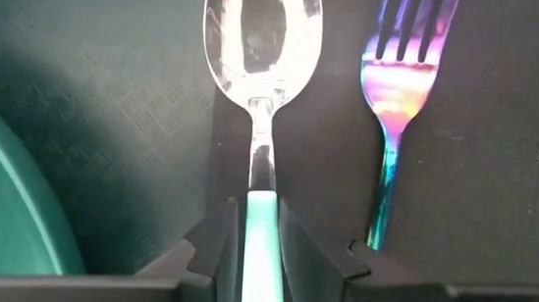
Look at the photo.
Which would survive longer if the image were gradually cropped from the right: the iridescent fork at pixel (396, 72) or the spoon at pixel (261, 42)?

the spoon

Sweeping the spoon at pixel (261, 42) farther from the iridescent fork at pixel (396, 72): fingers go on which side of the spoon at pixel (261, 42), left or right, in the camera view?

right

